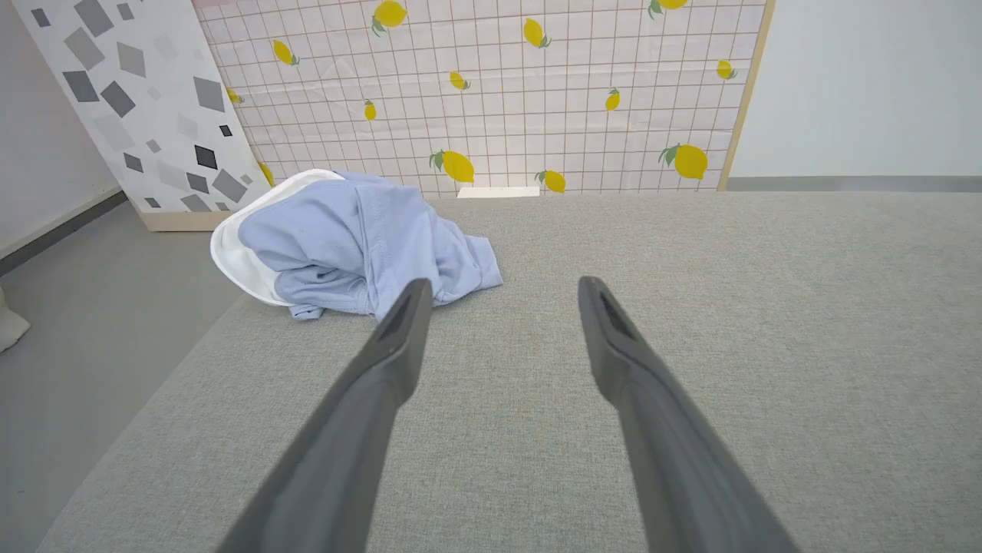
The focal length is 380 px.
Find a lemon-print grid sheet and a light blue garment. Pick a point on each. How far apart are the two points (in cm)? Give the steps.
Lemon-print grid sheet: at (568, 97), depth ≈ 86.4 cm
Light blue garment: at (349, 239), depth ≈ 31.8 cm
Offset in the image plane ≈ 47.1 cm
Depth offset = 86.4 - 31.8 = 54.6 cm
Total distance = √(offset in the image plane² + depth offset²) = √(47.1² + 54.6²) = 72.1 cm
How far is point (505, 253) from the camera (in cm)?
37.7
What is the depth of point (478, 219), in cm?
44.5
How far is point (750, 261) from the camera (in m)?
0.333
